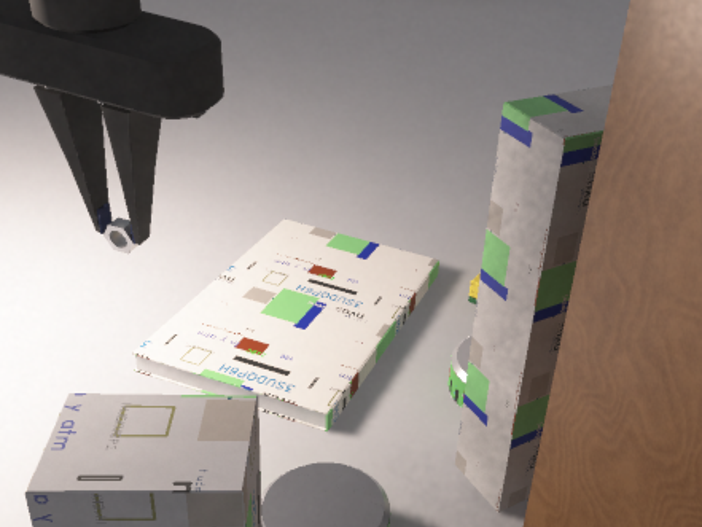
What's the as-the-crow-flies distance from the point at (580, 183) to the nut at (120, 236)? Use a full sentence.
The distance of the point at (580, 183) from the nut at (120, 236) is about 302 millimetres.
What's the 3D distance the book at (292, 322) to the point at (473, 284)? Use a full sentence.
The segment joining the book at (292, 322) and the point at (473, 284) has a length of 175 millimetres.
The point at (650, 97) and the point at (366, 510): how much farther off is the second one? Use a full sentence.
How much farther the point at (366, 510) is than the point at (650, 97) from the camera: 226 millimetres.
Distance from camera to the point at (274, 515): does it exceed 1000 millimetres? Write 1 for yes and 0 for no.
0
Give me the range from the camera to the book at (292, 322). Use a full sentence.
The z-distance from the camera to the book at (292, 322) is 754 millimetres.
